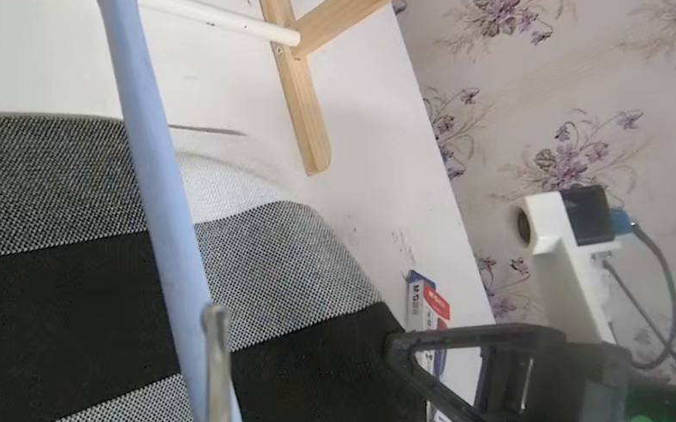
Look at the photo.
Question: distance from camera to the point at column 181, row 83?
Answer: 39.7 centimetres

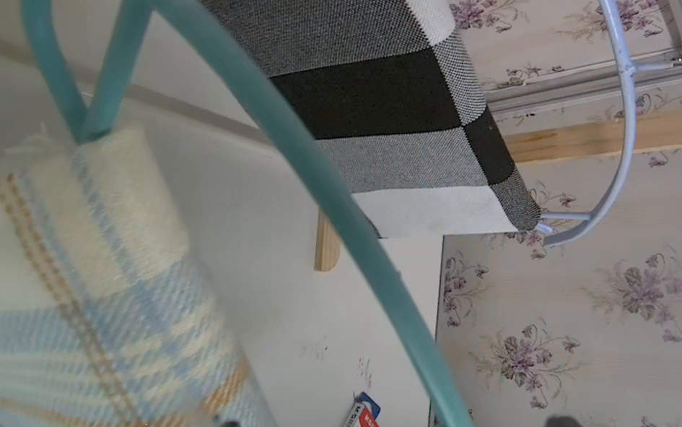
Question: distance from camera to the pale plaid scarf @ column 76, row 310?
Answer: 16.1 centimetres

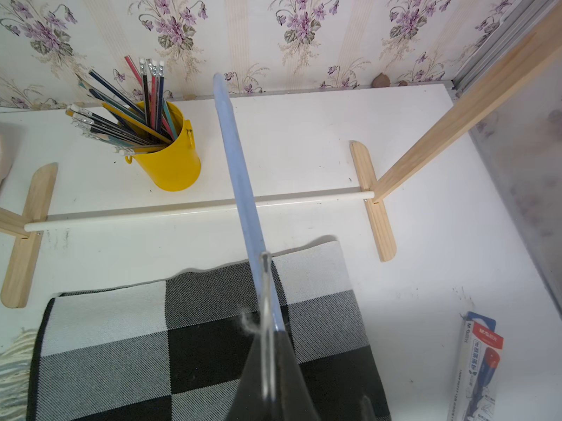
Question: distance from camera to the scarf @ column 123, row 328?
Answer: 32.6 centimetres

